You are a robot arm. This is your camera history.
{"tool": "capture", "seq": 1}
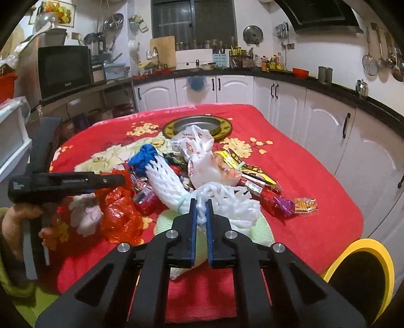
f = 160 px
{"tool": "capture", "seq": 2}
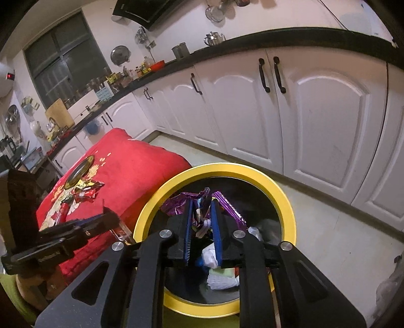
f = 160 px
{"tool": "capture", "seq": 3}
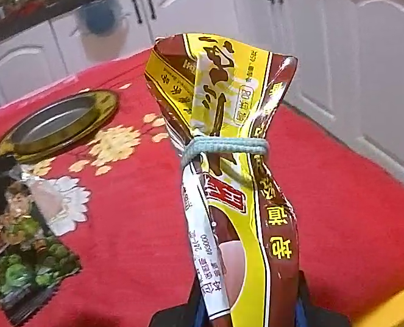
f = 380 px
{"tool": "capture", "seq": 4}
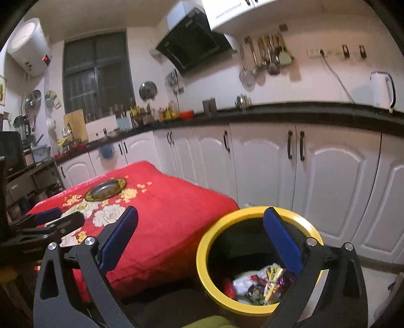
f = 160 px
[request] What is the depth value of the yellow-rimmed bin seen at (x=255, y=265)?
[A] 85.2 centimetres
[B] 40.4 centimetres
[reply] B
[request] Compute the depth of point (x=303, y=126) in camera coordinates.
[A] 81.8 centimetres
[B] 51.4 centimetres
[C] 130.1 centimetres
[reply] B
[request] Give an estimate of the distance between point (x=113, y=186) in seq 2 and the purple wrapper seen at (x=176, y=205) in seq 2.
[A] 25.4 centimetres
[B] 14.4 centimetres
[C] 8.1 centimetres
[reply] A
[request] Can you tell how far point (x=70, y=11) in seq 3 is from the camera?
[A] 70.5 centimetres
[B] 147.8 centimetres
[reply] B
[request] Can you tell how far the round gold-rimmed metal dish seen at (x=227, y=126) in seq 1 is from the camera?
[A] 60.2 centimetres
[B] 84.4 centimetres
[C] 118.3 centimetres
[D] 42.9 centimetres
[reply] D
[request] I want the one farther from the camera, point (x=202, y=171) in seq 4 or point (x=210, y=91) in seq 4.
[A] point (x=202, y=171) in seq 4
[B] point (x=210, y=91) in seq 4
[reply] B
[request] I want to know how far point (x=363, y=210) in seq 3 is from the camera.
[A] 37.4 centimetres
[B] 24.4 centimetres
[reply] B
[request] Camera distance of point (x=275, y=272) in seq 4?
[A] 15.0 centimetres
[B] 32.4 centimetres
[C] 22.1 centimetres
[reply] B
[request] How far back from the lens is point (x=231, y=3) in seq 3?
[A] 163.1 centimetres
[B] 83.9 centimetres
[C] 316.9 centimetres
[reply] A
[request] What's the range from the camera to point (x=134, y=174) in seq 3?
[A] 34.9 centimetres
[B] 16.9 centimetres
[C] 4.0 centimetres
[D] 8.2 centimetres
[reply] A
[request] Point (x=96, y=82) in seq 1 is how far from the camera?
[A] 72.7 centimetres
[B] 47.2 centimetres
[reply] A
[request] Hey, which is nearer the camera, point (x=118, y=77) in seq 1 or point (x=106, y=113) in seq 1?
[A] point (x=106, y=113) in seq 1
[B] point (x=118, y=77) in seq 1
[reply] A
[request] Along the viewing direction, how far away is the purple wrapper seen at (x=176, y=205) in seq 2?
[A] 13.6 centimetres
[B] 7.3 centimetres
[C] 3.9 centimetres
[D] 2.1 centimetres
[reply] A
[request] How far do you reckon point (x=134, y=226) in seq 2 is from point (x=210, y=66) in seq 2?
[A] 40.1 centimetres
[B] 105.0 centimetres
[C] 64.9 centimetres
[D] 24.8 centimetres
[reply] C
